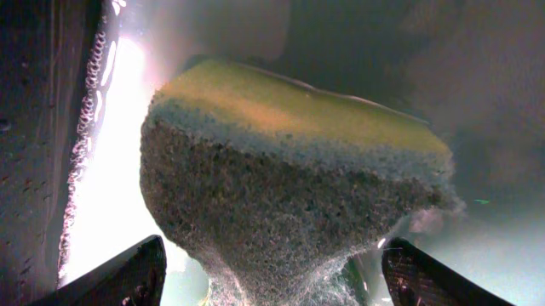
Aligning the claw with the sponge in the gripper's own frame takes 0.4 centimeters to the right and 4.2 centimeters up.
